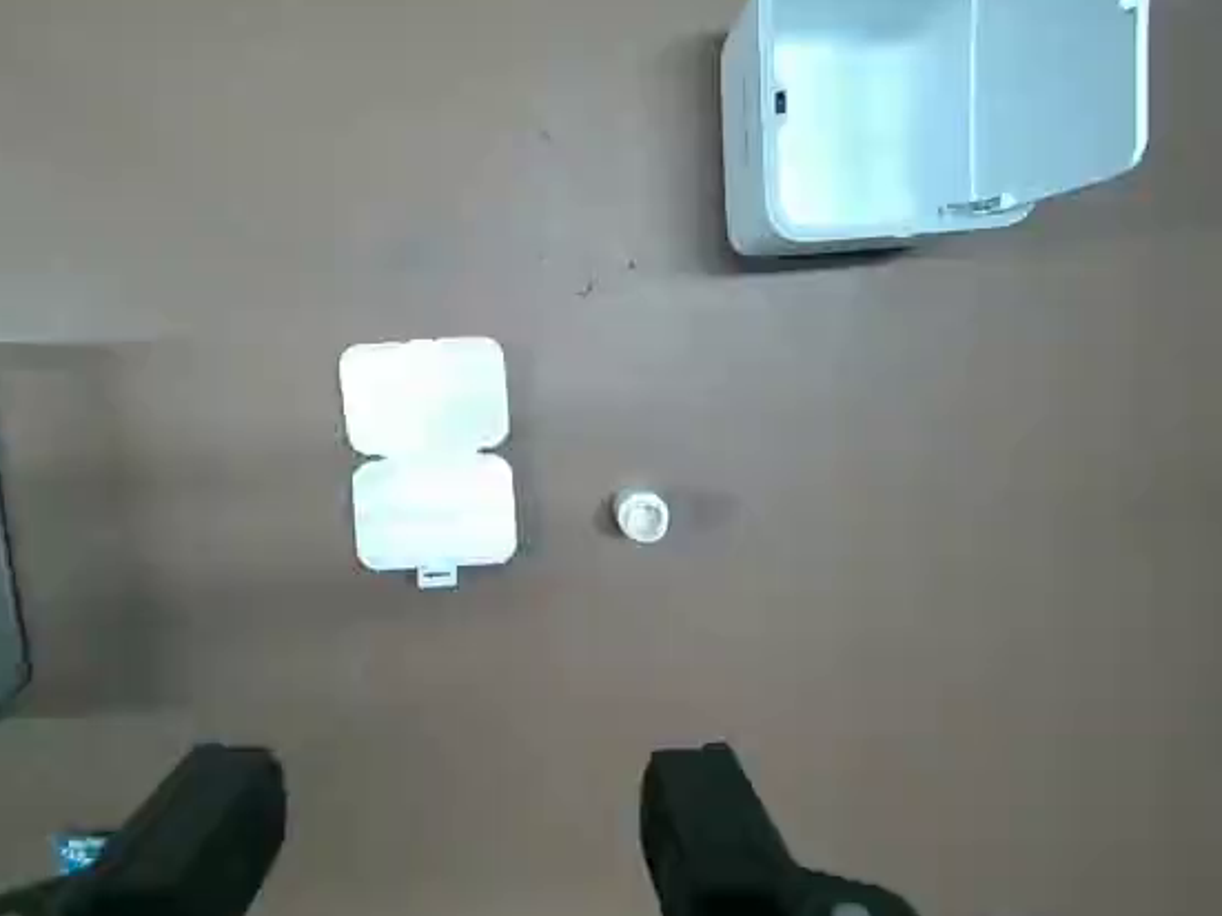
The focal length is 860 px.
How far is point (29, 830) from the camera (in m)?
0.648
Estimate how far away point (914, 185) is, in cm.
55.7
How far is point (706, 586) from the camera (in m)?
0.616
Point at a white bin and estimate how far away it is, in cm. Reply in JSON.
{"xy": [914, 96], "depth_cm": 55.1}
